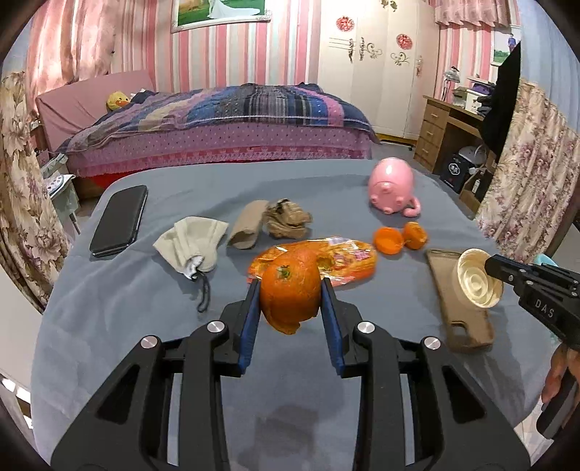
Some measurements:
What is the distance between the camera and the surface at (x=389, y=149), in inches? roughly 88.9 inches
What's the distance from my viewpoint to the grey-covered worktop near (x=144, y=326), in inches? roughly 6.7 inches
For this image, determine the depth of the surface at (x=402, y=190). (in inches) roughly 11.9 inches
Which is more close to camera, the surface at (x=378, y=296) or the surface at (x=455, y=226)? the surface at (x=378, y=296)
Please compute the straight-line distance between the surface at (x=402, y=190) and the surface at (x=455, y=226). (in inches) roughly 5.2 inches
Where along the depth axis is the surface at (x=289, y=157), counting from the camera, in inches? roughly 46.4 inches
